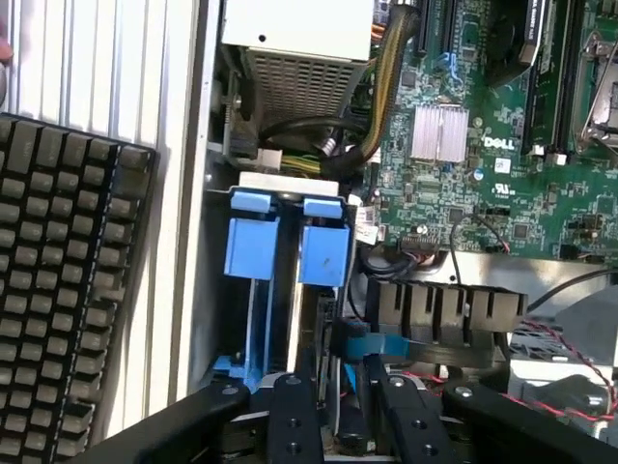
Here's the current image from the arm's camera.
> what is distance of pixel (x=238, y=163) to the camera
20.2 cm.
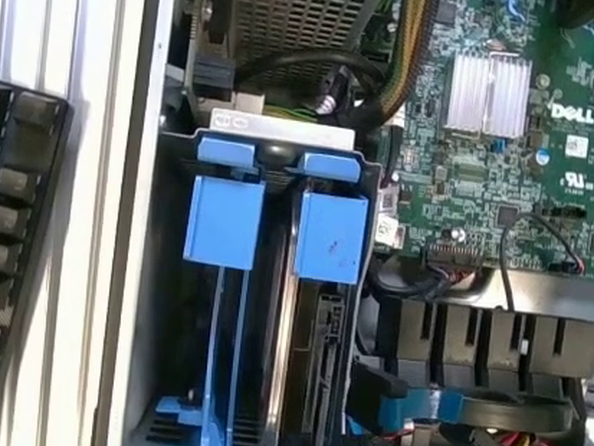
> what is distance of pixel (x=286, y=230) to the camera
19.1 cm.
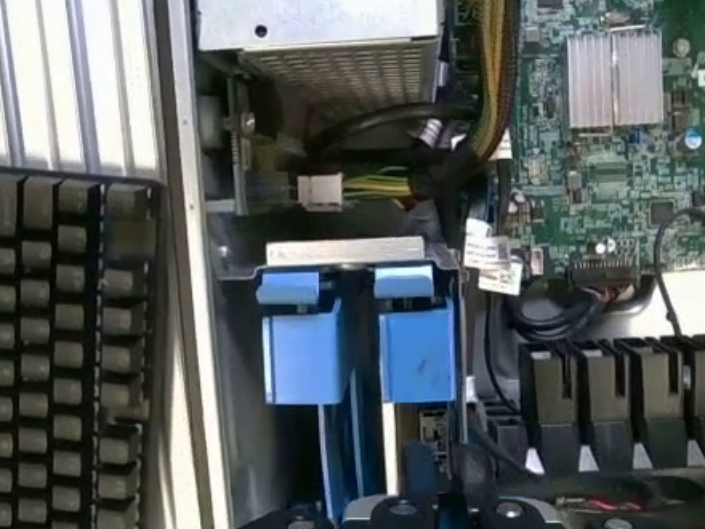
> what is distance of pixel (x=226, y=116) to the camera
19.2 cm.
